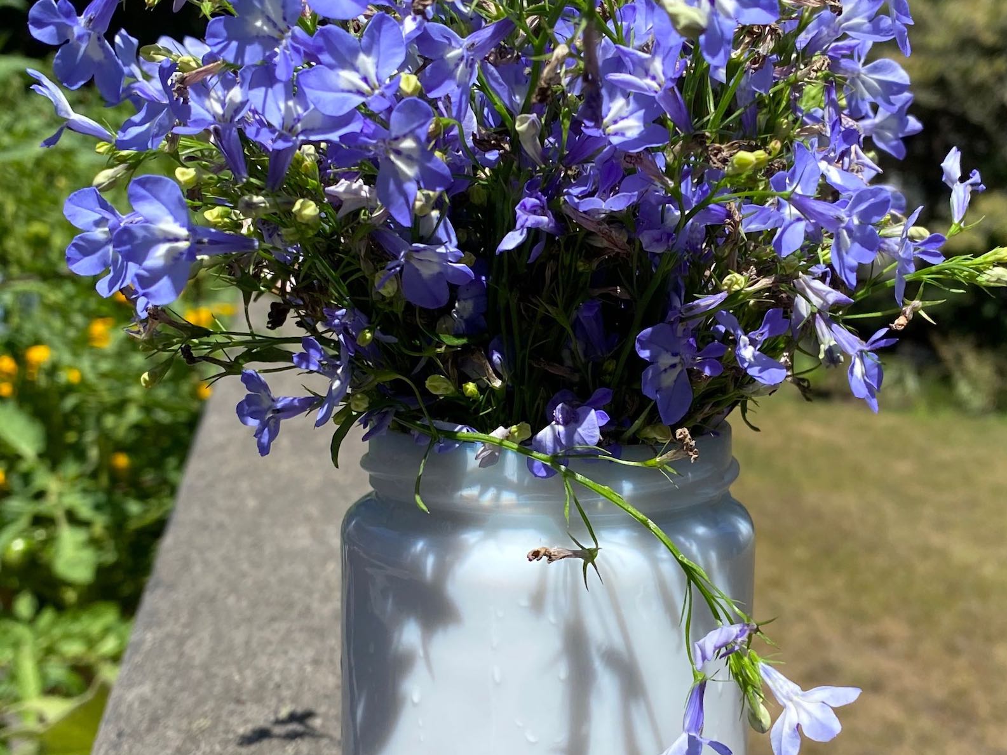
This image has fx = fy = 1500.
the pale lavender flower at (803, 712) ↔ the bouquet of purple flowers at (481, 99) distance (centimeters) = 11
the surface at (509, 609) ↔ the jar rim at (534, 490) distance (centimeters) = 2
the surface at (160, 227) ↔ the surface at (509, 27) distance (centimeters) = 6
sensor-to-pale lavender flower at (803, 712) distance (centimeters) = 23
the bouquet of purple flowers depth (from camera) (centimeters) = 24
